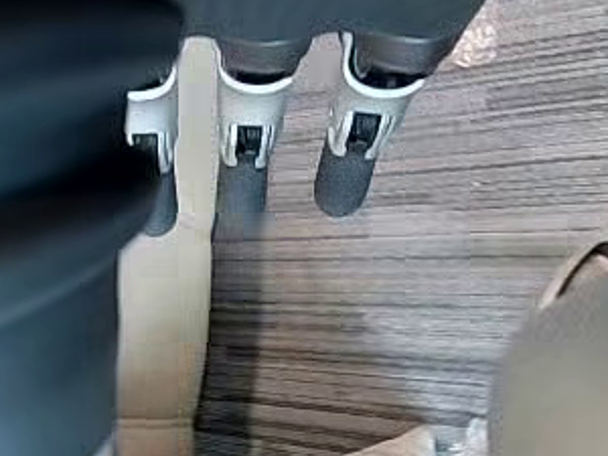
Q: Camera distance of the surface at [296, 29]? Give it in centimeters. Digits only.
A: 9.3
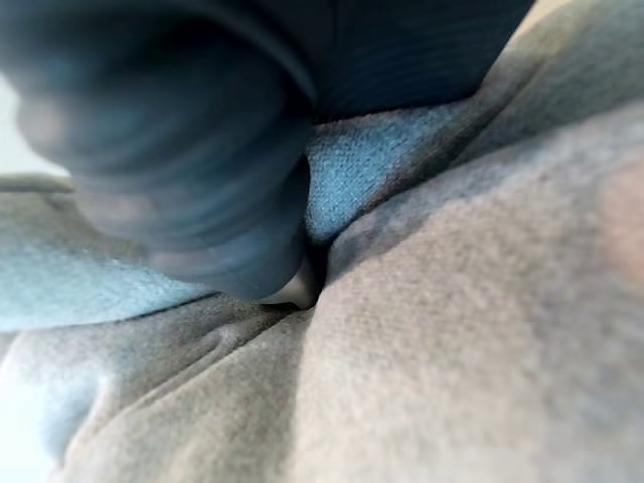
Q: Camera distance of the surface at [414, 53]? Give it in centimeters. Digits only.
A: 6.4
